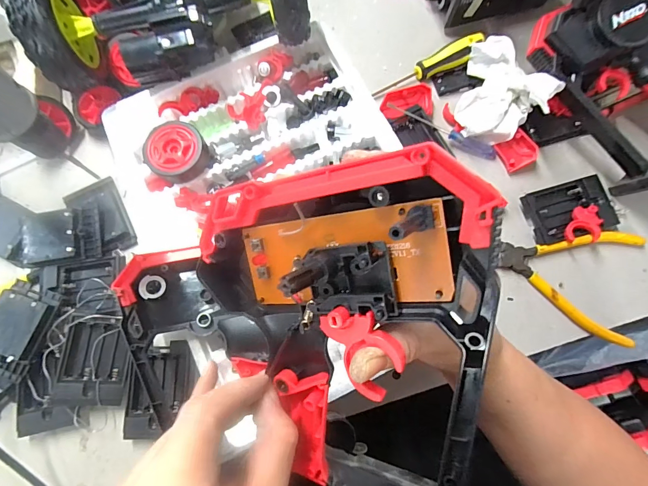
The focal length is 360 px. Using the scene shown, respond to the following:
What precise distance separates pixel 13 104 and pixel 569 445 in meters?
0.375

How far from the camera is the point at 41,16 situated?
11.27 inches

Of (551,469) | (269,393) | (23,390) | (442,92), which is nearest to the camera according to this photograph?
(269,393)

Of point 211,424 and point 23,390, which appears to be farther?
point 23,390

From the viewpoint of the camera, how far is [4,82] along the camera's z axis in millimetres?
182

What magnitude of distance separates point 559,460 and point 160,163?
0.387 metres

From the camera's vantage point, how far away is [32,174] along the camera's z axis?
39.3cm

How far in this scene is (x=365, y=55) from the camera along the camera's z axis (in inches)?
16.47

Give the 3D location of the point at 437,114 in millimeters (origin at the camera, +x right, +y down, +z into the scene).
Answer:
(125, -142, 397)

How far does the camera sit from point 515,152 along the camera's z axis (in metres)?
0.378

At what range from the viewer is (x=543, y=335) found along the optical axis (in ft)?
1.121

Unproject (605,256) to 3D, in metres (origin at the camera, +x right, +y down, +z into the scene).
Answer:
(0.279, 0.014, 0.358)

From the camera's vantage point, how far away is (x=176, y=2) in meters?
0.307

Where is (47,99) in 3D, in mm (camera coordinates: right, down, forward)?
(-285, -148, 372)

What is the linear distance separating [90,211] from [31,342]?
130mm

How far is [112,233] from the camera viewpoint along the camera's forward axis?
0.359 m

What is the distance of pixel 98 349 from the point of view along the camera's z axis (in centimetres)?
33.5

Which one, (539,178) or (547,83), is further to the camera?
(539,178)

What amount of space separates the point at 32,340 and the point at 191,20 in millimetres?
320

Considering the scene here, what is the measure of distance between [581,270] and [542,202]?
7.6cm

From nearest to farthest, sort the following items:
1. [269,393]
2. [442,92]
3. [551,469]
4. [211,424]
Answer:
[211,424], [269,393], [551,469], [442,92]

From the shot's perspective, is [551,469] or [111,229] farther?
[111,229]

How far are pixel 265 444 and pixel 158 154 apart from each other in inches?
11.11
